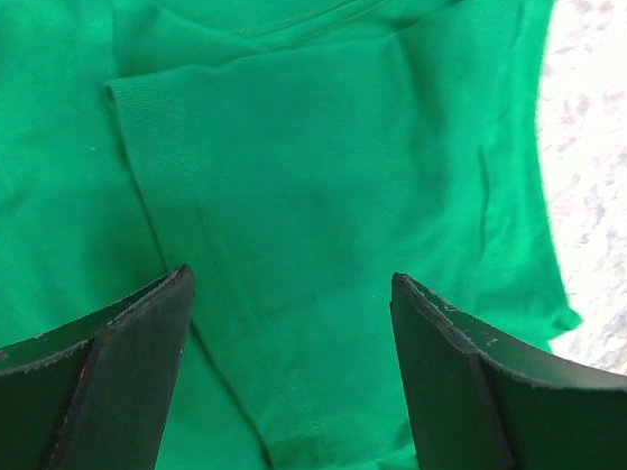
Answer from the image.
- how far apart the surface at <424, 340> and the surface at <358, 177>
- The distance is about 3.3 inches.
- In this picture, how far from the camera is the surface at <424, 340>?
- Somewhere near 4.3 inches.
- Is it the surface at <312, 464> or the surface at <459, 457> that's farther from the camera?
- The more distant is the surface at <312, 464>.
- Give the depth of the surface at <475, 430> relative to the camera.
- Roughly 3.0 inches.
- Can you tell how far the surface at <213, 190> is from the camera?
- Its depth is about 6.1 inches.
- Depth of the surface at <525, 397> from the viewer?
- 2.3 inches from the camera.
- What depth does the camera see the surface at <358, 177> at?
- I'd estimate 7.0 inches.
- Work out how far the surface at <312, 464> is from the surface at <213, 190>.
- I'd say 5.0 inches.
